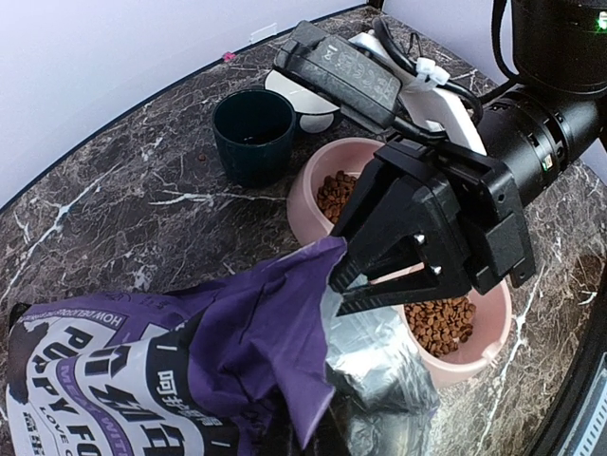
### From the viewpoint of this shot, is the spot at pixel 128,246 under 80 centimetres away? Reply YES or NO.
YES.

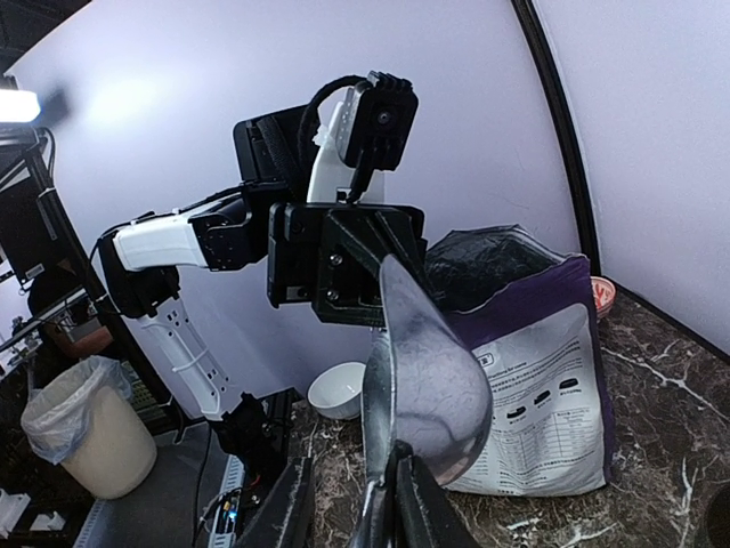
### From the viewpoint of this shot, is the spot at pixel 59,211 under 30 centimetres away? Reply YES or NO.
NO.

